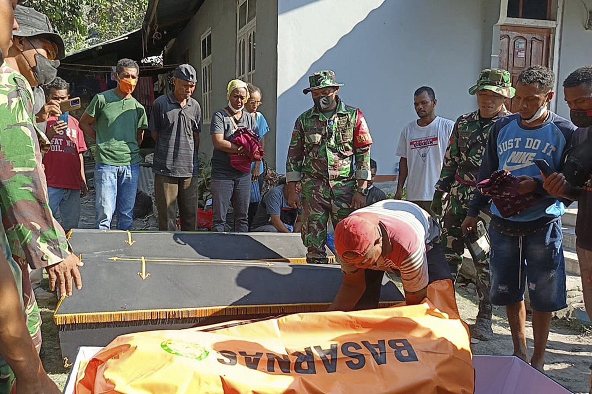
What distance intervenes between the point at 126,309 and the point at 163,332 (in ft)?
2.68

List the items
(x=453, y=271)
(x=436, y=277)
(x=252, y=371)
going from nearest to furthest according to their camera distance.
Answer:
(x=252, y=371) → (x=436, y=277) → (x=453, y=271)

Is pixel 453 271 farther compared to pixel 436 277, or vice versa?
pixel 453 271

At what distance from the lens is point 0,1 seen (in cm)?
135

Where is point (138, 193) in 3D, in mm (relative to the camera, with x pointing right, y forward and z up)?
(-2589, 8477, 63)

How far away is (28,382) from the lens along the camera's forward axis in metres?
1.18

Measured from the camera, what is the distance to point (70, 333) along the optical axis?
2818 millimetres

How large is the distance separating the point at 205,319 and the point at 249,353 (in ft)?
3.06

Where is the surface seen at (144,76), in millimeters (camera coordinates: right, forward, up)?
(-4468, 15258, 3571)

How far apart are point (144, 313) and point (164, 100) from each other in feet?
8.42

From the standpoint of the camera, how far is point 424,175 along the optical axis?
4.70 meters

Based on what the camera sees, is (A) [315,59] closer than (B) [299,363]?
No

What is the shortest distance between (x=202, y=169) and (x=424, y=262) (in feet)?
21.3

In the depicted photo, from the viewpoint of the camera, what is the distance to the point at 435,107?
6.58 meters

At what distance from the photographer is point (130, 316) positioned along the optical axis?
288cm

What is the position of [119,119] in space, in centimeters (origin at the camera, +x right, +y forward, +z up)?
(-159, 465, 70)

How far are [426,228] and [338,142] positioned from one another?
53.1 inches

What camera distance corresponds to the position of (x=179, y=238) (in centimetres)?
421

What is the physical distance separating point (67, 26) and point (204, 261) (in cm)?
910

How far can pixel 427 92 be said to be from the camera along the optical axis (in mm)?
4594

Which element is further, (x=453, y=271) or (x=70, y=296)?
(x=453, y=271)

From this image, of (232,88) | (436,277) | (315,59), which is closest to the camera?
(436,277)

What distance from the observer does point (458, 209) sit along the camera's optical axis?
3604 mm
